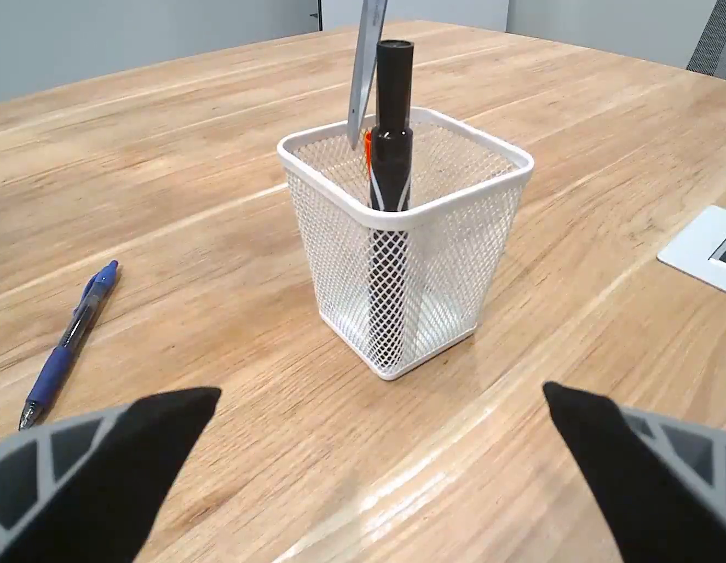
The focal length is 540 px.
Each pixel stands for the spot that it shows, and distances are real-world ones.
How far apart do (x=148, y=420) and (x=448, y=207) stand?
0.152 metres

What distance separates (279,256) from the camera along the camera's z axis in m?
0.374

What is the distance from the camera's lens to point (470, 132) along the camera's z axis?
0.879 ft

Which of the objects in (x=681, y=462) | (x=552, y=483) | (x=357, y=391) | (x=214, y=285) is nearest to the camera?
(x=681, y=462)

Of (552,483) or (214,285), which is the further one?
(214,285)

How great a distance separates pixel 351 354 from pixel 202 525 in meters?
0.117

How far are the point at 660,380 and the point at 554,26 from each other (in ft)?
9.448

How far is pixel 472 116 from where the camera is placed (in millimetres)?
591

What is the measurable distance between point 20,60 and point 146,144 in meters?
1.550

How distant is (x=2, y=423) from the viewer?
0.847 ft

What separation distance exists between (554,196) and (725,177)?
0.192m

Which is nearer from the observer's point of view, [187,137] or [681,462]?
[681,462]

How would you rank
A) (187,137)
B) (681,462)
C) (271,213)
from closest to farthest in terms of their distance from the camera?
(681,462) → (271,213) → (187,137)

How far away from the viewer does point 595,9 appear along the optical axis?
2446mm

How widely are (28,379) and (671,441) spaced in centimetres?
31.1

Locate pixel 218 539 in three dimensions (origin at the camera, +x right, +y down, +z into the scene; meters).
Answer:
(-0.059, 0.105, 0.214)

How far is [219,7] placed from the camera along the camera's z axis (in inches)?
77.69

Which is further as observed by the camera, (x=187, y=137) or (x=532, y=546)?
(x=187, y=137)

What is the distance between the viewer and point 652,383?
27.4 centimetres

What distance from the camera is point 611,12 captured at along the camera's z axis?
239.3cm

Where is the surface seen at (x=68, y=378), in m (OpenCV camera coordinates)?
(-0.161, 0.054, 0.284)

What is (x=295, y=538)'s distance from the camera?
21.4 cm

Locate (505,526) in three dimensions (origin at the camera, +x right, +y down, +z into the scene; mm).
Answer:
(59, 102, 216)
